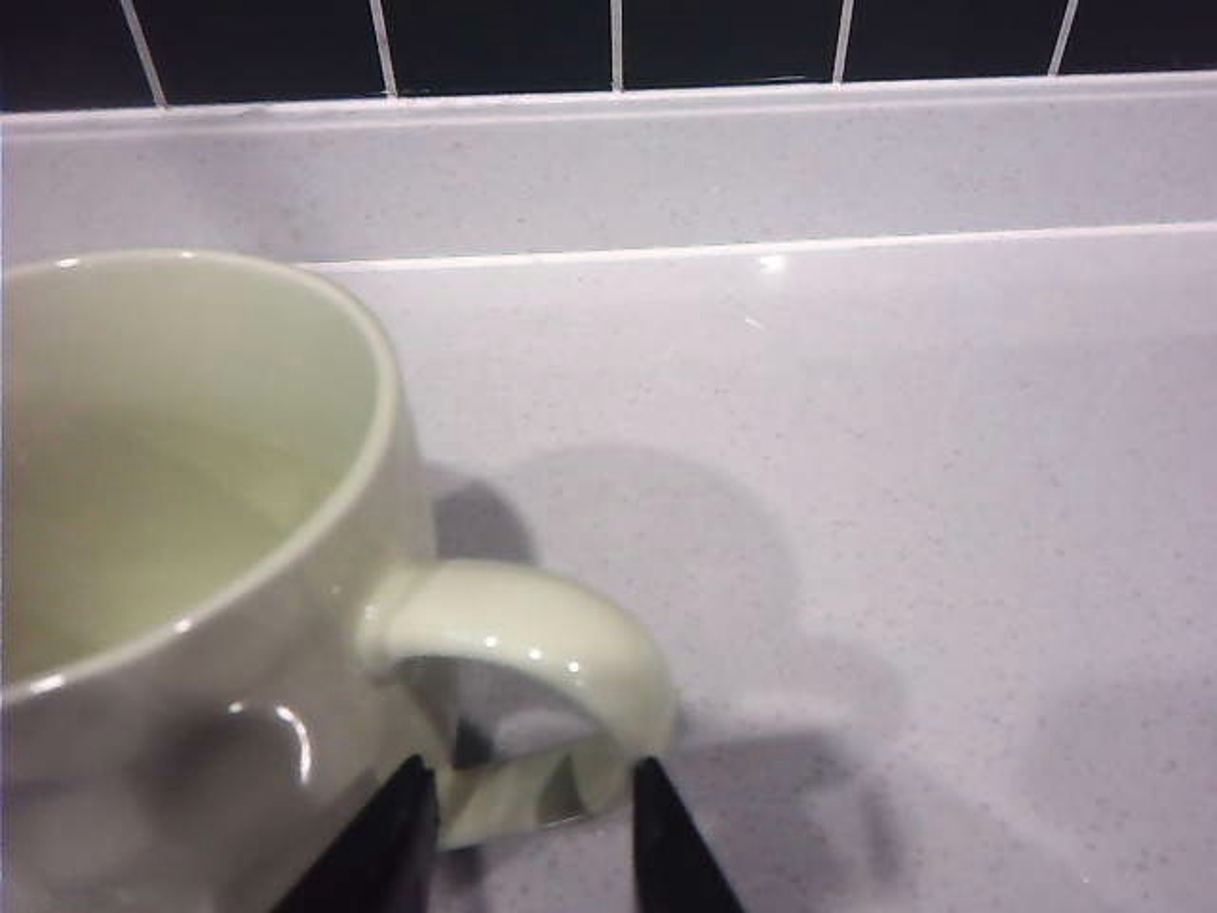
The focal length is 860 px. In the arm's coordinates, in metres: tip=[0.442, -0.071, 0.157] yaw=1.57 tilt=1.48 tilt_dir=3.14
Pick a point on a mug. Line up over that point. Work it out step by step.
Mug: pixel (238, 626)
Where the gripper would land: below the picture
Error right in the picture ≈ -0.032 m
Error up in the picture ≈ 0.008 m
Picture right, in the arm's axes = (cos(yaw), sin(yaw)) = (cos(1.57), sin(1.57)) = (0.001, 1.000)
Picture up, in the arm's axes = (-sin(yaw), cos(yaw)) = (-1.000, 0.001)
Move = error right × picture right + error up × picture up = -0.032 × (0.001, 1.000) + 0.008 × (-1.000, 0.001) = (-0.008, -0.032) m
New position = tip + move = (0.442, -0.071) + (-0.008, -0.032) = (0.434, -0.103) m
Length of the move = √((-0.008)² + (-0.032)²) = 0.033 m
Already lined up (within 0.02 m)? 0.033 ≥ 0.02, so no
